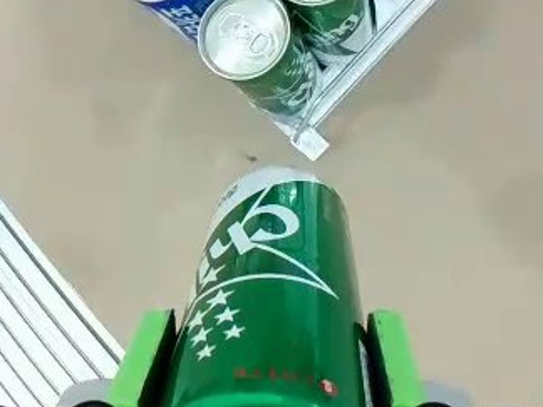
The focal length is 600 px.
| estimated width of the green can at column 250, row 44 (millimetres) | 47 |
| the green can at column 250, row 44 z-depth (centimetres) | 32 |
